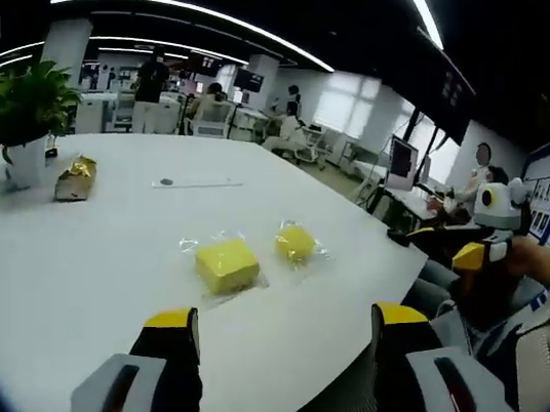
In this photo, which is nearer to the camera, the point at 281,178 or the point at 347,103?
the point at 281,178

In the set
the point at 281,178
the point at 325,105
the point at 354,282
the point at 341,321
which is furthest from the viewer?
the point at 325,105

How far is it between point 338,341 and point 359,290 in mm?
153

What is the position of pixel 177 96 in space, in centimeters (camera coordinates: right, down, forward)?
(-164.8, -181.2, 302.8)

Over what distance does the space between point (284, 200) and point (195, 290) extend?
455 mm

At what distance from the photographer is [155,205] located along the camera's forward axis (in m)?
0.457

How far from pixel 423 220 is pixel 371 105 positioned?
4977 millimetres

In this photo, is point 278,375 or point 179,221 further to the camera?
point 179,221

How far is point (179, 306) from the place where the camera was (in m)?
0.264

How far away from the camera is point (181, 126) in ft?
9.752

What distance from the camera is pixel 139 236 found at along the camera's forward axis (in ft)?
1.160

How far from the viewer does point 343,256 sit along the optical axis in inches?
19.93

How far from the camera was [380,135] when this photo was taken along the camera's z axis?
14.863 feet

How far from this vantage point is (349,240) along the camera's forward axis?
0.591 meters

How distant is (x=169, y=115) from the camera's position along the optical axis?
2688 mm

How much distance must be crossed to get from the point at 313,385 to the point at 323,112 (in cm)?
604.5

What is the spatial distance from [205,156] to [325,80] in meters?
5.805

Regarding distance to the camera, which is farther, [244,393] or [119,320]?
[119,320]

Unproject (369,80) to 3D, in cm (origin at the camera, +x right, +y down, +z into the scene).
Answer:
(239.0, -324.0, 451.0)

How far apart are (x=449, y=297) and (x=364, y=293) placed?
0.759 meters

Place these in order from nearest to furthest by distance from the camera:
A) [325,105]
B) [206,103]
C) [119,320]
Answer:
[119,320] → [206,103] → [325,105]

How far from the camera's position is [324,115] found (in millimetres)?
5409

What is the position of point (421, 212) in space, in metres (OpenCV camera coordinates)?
(0.613, 0.027, 0.765)
